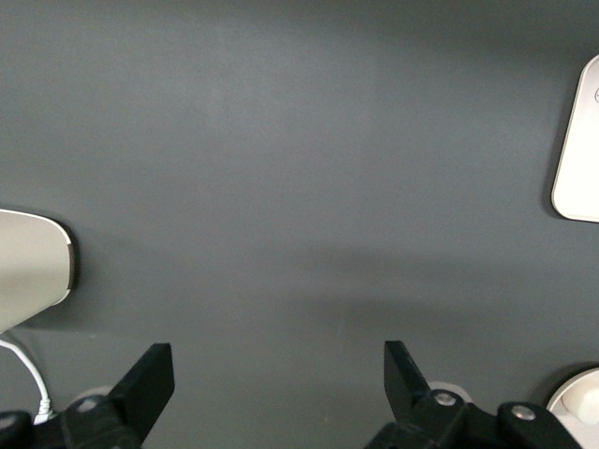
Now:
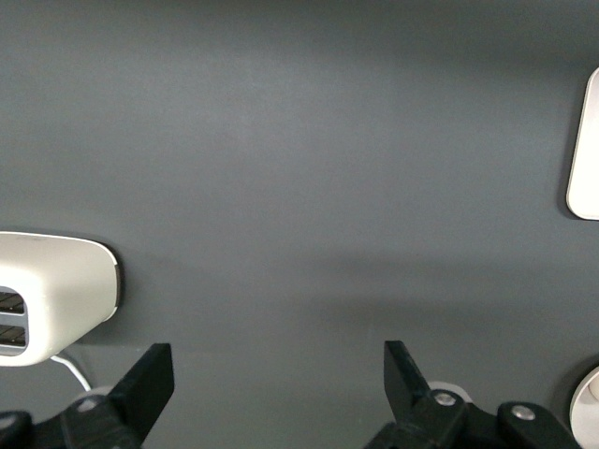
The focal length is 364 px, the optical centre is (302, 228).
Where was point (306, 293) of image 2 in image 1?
[274, 283]
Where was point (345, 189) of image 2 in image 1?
[320, 174]
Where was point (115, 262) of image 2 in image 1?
[69, 241]
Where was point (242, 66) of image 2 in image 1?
[214, 34]
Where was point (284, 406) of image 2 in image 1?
[246, 401]
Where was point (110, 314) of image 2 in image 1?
[62, 298]
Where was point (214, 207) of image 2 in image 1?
[179, 186]
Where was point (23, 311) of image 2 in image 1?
out of view
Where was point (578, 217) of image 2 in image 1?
[563, 217]
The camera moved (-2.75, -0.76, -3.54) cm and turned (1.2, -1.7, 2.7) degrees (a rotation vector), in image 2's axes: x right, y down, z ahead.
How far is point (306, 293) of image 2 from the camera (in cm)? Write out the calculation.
Match in image 1: (274, 283)
Lens distortion: small
Without the rotation = (274, 283) rotated by (-1.2, 1.7, -2.7) degrees = (288, 292)
Disparity in x = 288 − 306 = -18 px
Pixels from centre = 288 − 302 = -14 px
Depth = (focal length × move right − pixels from centre × move ahead) ÷ disparity = (364 × (-2.75) − (-14) × (-3.54)) ÷ (-18) = (-1001 − 49.56) ÷ (-18) = -1050.56 ÷ (-18) = 58.4 cm
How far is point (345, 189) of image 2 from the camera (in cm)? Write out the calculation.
Match in image 1: (320, 174)
Lens distortion: small
Without the rotation = (320, 174) rotated by (-1.2, 1.7, -2.7) degrees = (328, 181)
Disparity in x = 328 − 345 = -17 px
Pixels from centre = 328 − 302 = 26 px
Depth = (focal length × move right − pixels from centre × move ahead) ÷ disparity = (364 × (-2.75) − 26 × (-3.54)) ÷ (-17) = (-1001 − (-92.04)) ÷ (-17) = -908.96 ÷ (-17) = 53.5 cm
